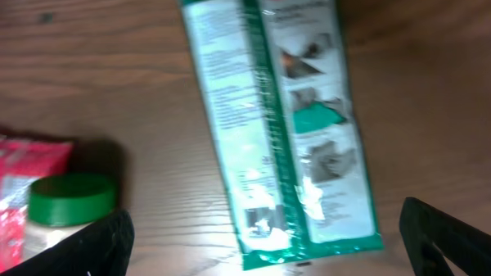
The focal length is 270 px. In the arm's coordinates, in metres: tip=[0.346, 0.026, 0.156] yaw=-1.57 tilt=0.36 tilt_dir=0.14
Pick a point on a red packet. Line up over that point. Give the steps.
Red packet: pixel (33, 160)
Where the gripper would land: (268, 154)
Gap right in the image ≈ -0.223 m
Gap up in the image ≈ -0.009 m
Image right, in the arm's axes = (cos(yaw), sin(yaw)) = (cos(-1.57), sin(-1.57)) = (0.001, -1.000)
Image up, in the arm's axes = (-sin(yaw), cos(yaw)) = (1.000, 0.001)
Move = gap right · image right + gap up · image up = -0.223 · (0.001, -1.000) + (-0.009) · (1.000, 0.001) = (-0.009, 0.223) m
Goal = tip + move = (0.346, 0.026) + (-0.009, 0.223) = (0.337, 0.249) m
Length of the move = √((-0.009)² + 0.223²) = 0.223 m
Lined up before the move (within 0.02 m)? 0.223 ≥ 0.02, so no
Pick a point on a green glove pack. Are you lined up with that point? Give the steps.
Green glove pack: pixel (266, 41)
Where the gripper would land: (268, 154)
Gap right in the image ≈ -0.002 m
Gap up in the image ≈ 0.100 m
Image right, in the arm's axes = (cos(yaw), sin(yaw)) = (cos(-1.57), sin(-1.57)) = (0.001, -1.000)
Image up, in the arm's axes = (-sin(yaw), cos(yaw)) = (1.000, 0.001)
Move = gap right · image right + gap up · image up = -0.002 · (0.001, -1.000) + 0.100 · (1.000, 0.001) = (0.100, 0.002) m
Goal = tip + move = (0.346, 0.026) + (0.100, 0.002) = (0.446, 0.028) m
Length of the move = √(0.100² + 0.002²) = 0.100 m
Lined up (within 0.02 m)? 0.100 ≥ 0.02, so no
